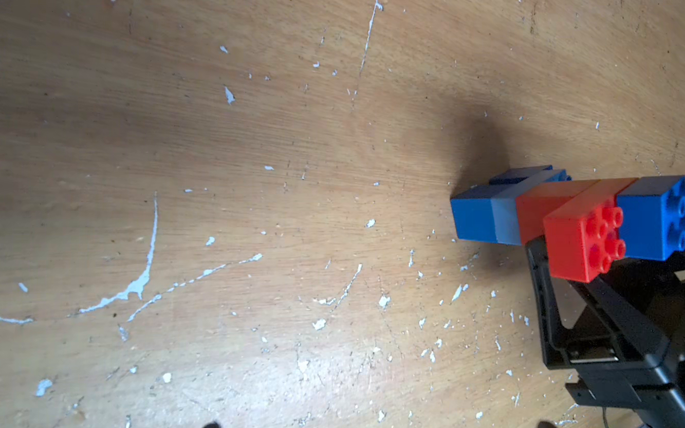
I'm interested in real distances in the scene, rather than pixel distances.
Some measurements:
Going straight from pixel 39,77 to pixel 651,345 covers 12.3 in.
For pixel 265,18 versus pixel 39,77, closer to the camera is pixel 39,77.
From where the picture was taken, pixel 343,85 is about 8.8 in away.
The distance separating pixel 343,85 and pixel 265,18 is roughly 2.1 in.
The range from the camera to pixel 651,345 is 6.6 in.
From where the picture was taken, pixel 378,390 is about 9.6 in away.
